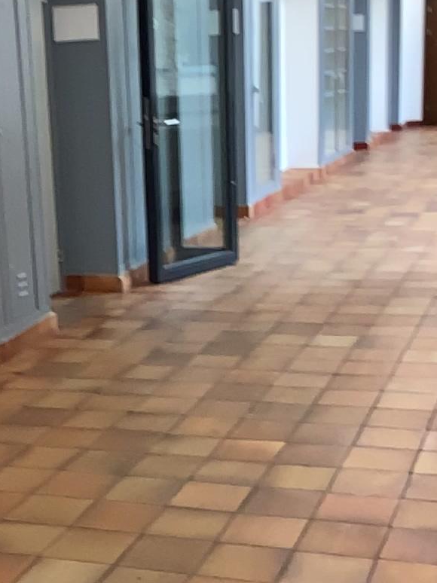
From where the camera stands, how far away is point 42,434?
4.78m

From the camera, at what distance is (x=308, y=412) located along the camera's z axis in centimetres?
494

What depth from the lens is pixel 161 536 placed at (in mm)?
3768

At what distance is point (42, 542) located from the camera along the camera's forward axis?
3.73 metres
